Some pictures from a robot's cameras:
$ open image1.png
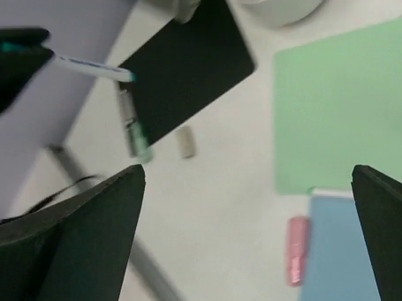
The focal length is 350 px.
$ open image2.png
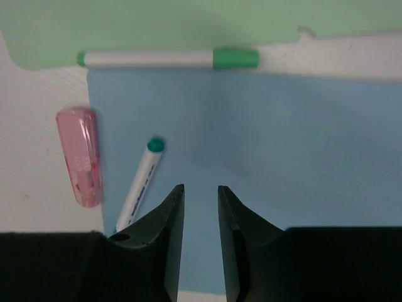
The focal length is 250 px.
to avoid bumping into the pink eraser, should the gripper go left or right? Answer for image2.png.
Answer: right
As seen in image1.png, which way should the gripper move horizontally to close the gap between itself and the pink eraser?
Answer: right
